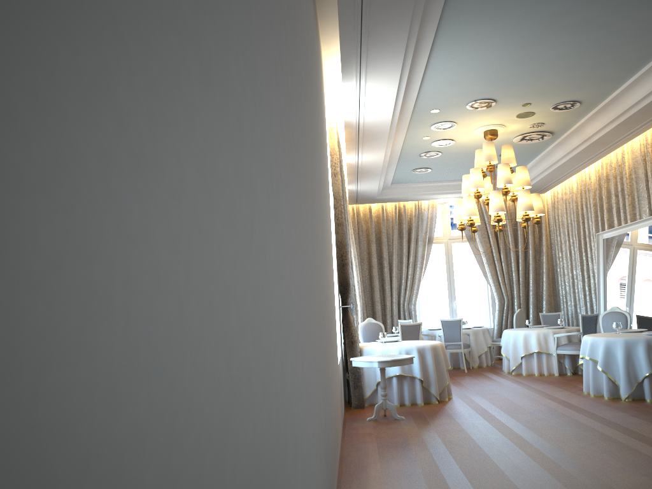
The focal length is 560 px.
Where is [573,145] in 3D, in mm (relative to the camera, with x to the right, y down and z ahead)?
(4522, -1810, 10322)

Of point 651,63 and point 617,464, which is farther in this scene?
point 651,63

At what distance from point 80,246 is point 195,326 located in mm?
331

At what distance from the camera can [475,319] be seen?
20.8 metres

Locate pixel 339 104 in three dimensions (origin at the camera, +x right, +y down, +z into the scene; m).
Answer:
(0.21, -2.17, 8.78)

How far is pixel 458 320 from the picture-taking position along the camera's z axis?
11.7 m

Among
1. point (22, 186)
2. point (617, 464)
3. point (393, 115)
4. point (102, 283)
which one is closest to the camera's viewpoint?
point (22, 186)

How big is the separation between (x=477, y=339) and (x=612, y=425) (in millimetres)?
6342

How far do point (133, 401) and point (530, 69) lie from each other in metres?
7.63

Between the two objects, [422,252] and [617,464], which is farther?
[422,252]

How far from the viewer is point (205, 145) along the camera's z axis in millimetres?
864

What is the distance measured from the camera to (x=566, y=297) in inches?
522

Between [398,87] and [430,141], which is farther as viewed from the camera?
[430,141]

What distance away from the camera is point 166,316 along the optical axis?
2.11 ft

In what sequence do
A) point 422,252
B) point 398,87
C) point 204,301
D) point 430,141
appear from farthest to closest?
point 422,252 > point 430,141 > point 398,87 > point 204,301

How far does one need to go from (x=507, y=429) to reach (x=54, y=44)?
6537 mm

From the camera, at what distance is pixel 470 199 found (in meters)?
9.08

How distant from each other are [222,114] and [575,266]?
43.4 ft

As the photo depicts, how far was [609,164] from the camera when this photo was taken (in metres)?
11.0

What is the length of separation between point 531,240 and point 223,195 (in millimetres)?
14177

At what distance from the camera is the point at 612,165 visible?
10747 millimetres

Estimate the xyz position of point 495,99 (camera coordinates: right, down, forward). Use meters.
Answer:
(2.47, -2.11, 8.23)

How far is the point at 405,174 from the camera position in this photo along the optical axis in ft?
41.3
